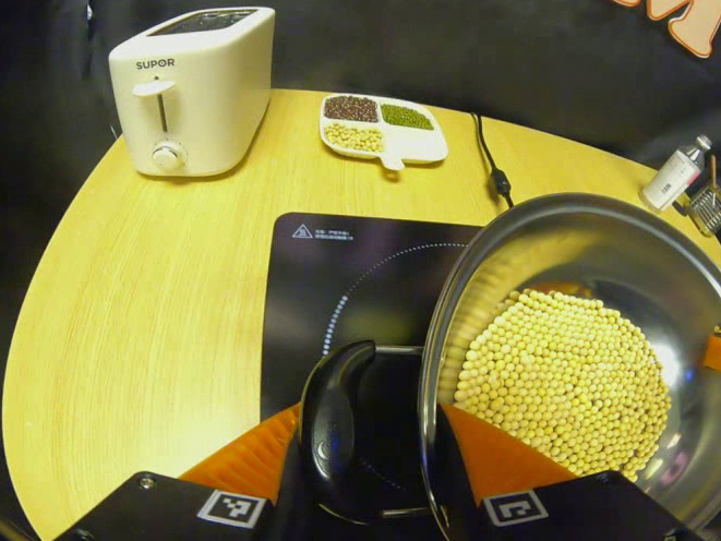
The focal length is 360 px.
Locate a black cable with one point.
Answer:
(488, 164)

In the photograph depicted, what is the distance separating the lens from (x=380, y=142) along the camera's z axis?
0.376 meters

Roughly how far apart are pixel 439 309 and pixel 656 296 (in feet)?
0.635

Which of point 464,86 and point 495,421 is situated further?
point 464,86

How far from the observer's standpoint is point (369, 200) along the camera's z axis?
33.5 centimetres

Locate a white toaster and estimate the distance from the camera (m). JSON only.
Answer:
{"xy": [194, 89], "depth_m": 0.222}

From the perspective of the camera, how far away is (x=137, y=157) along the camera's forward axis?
275 mm

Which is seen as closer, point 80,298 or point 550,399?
point 550,399

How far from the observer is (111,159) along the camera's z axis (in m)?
0.319

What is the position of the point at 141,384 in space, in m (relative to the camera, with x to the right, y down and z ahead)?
(-0.153, 0.090, 0.195)

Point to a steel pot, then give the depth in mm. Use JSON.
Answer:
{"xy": [604, 255], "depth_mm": 193}

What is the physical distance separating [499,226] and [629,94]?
571 mm

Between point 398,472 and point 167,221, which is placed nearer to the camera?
point 398,472

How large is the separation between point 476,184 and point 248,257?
0.271 metres

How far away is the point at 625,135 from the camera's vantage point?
0.483 meters

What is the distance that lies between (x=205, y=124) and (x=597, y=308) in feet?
1.154

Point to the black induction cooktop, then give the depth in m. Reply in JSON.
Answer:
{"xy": [341, 266], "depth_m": 0.223}

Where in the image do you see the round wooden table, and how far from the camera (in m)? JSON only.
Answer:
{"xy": [156, 299], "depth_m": 0.236}

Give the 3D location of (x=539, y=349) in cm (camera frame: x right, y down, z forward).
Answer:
(10.8, 5.5, 18.7)

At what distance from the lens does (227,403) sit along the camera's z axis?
203 mm

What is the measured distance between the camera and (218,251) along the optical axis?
0.271m

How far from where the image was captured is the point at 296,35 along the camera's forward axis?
0.369 m
